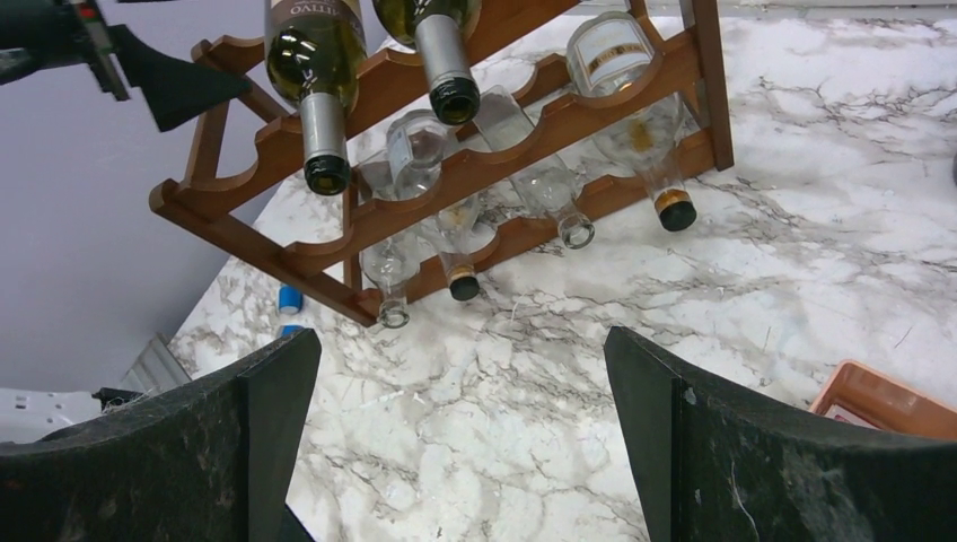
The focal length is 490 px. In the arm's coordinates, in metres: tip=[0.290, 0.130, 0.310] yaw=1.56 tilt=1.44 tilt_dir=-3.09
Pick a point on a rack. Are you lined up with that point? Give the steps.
Rack: at (194, 202)
Going straight down, the gripper lands at: (650, 476)
Error right in the image ≈ -0.276 m
Error up in the image ≈ 0.192 m
Image right, in the arm's axes = (cos(yaw), sin(yaw)) = (cos(1.56), sin(1.56)) = (0.011, 1.000)
Image up, in the arm's axes = (-sin(yaw), cos(yaw)) = (-1.000, 0.011)
Move = error right × image right + error up × image up = -0.276 × (0.011, 1.000) + 0.192 × (-1.000, 0.011) = (-0.195, -0.274) m
Goal = tip + move = (0.290, 0.130) + (-0.195, -0.274) = (0.095, -0.144) m
Distance to move = √((-0.195)² + (-0.274)²) = 0.336 m
Lined up (within 0.02 m)? 0.336 ≥ 0.02, so no
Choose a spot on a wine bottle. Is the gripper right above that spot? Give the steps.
Wine bottle: at (609, 50)
Going straight down, the gripper lands at: (650, 476)
Error right in the image ≈ 0.048 m, after correcting for the viewing angle (in raw pixels, the point is left of the landing spot)
Error up in the image ≈ 0.371 m
Image right, in the arm's axes = (cos(yaw), sin(yaw)) = (cos(1.56), sin(1.56)) = (0.011, 1.000)
Image up, in the arm's axes = (-sin(yaw), cos(yaw)) = (-1.000, 0.011)
Move = error right × image right + error up × image up = 0.048 × (0.011, 1.000) + 0.371 × (-1.000, 0.011) = (-0.370, 0.052) m
Goal = tip + move = (0.290, 0.130) + (-0.370, 0.052) = (-0.080, 0.182) m
Distance to move = √((-0.370)² + 0.052²) = 0.374 m
Lined up (within 0.02 m)? 0.374 ≥ 0.02, so no
